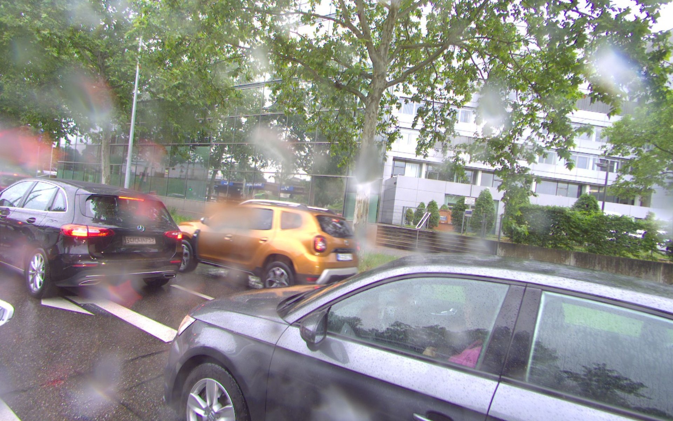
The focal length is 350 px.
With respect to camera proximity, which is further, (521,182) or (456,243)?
(456,243)

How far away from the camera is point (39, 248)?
15.4 ft

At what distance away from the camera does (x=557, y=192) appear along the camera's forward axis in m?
46.5

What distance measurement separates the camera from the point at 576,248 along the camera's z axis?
49.3ft

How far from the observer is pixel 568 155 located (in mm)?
8138

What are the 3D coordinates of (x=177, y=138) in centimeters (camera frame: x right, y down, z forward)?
(-849, -417, 1830)

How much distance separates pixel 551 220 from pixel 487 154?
9.15 metres

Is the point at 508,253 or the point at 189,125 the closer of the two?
the point at 508,253

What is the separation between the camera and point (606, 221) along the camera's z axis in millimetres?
14483

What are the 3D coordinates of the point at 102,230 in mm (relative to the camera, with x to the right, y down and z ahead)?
(-3076, 128, 4509)

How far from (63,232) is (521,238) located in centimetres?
1657

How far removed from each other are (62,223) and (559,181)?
53.5 m

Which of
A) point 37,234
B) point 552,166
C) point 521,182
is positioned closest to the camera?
point 37,234

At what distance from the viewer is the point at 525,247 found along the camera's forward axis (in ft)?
51.1

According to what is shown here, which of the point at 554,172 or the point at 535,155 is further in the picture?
the point at 554,172

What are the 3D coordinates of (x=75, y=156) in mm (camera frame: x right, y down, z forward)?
(-30086, -6964, 39634)

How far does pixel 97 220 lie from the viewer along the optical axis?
4.55 metres

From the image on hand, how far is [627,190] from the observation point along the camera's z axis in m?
24.7

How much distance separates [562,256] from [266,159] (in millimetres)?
27701

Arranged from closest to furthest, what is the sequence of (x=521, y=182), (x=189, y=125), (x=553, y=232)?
(x=521, y=182) → (x=553, y=232) → (x=189, y=125)

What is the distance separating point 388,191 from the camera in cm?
4104

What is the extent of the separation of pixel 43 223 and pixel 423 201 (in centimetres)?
3584

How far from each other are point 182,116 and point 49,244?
48.2ft
